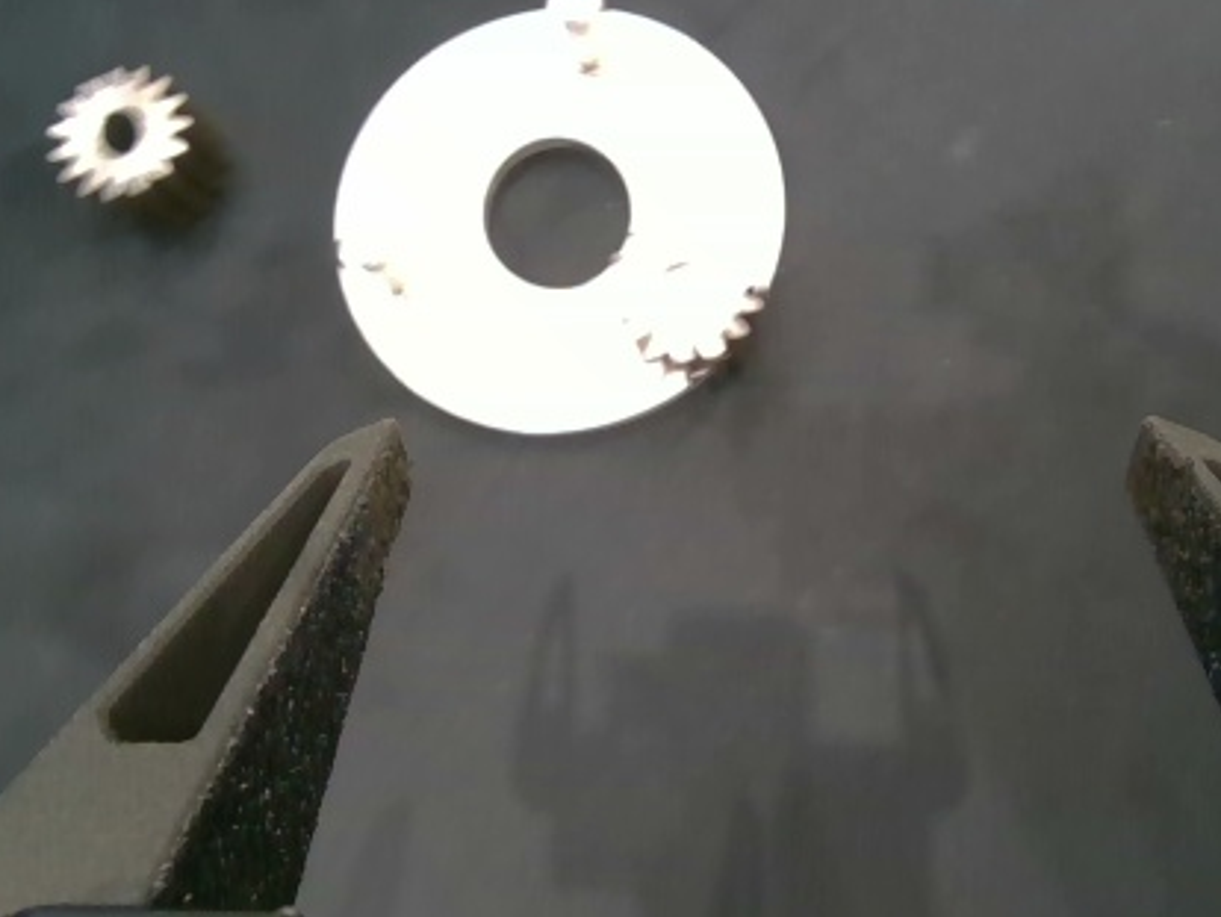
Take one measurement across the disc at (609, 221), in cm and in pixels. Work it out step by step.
Actual size: about 14.0 cm
Edge pixels: (337, 221), (783, 221)
Size in pixels = 783 - 337 = 446 px
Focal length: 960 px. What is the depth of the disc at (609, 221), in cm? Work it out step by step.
Distance from the camera = focal length * actual size / size in pixels = 960 * 14.0 / 446 = 30.1 cm
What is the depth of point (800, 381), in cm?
29.3
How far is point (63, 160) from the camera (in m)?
0.295
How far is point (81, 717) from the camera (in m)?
0.078
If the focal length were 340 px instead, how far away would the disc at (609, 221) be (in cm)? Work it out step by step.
Distance from the camera = focal length * actual size / size in pixels = 340 * 14.0 / 446 = 10.7 cm
